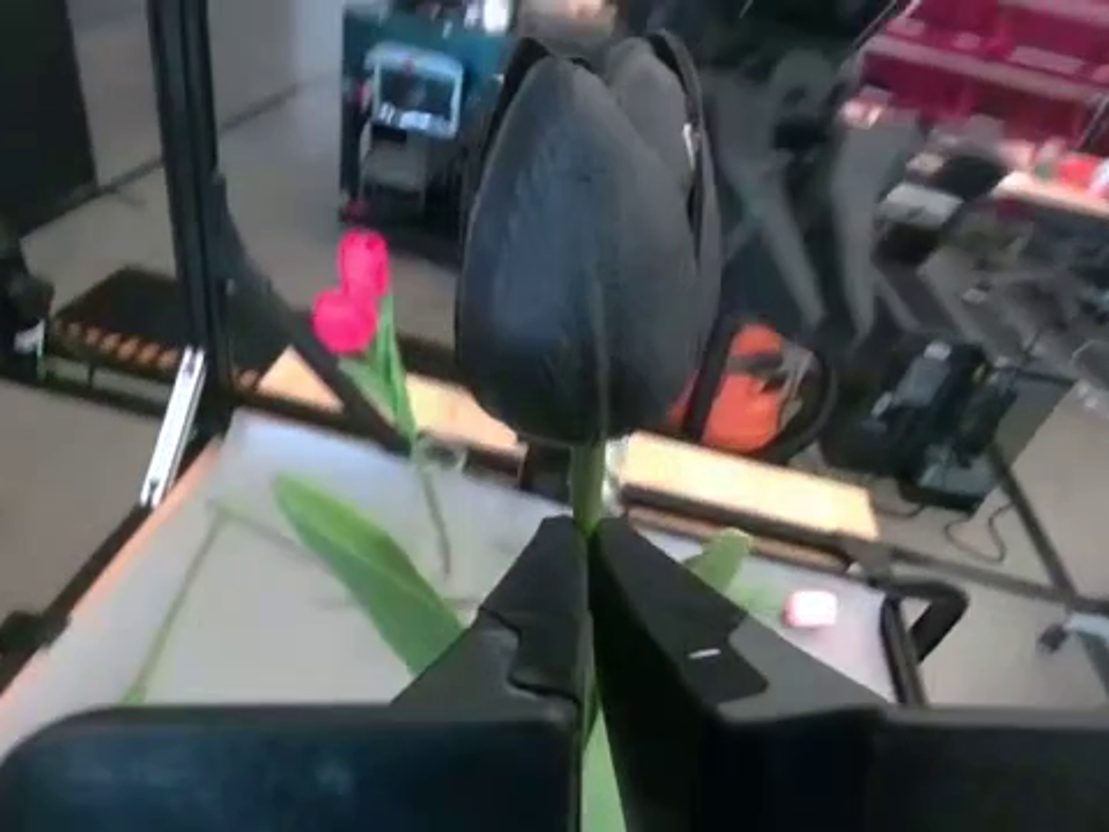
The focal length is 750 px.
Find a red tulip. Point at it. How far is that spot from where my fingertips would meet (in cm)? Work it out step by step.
Where the fingertips would meet: pixel (593, 546), depth ≈ 10.9 cm
Red tulip: pixel (345, 315), depth ≈ 48.5 cm
Forward = object depth − fingertip depth = 48.5 − 10.9 = 37.6 cm
Right of the fingertips ≈ -12.4 cm
Down from the fingertips ≈ -8.5 cm
Straight-line distance = √(forward² + right² + down²) = √(37.6² + (-12.4)² + (-8.5)²) = 40.5 cm
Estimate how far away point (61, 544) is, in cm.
161.4
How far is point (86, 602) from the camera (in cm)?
61.5
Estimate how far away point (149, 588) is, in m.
0.64
